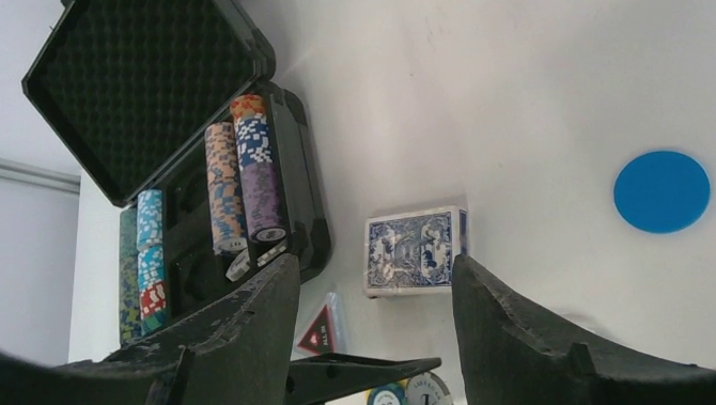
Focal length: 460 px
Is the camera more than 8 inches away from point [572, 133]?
yes
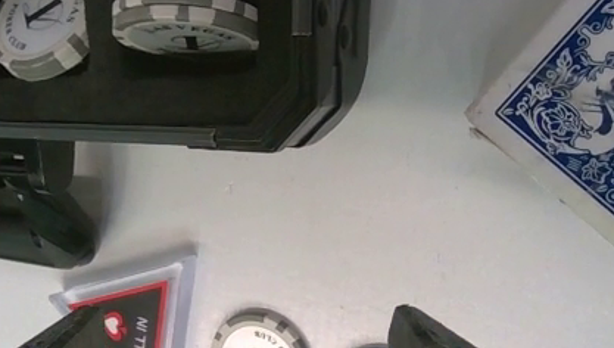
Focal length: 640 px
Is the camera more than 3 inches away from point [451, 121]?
yes
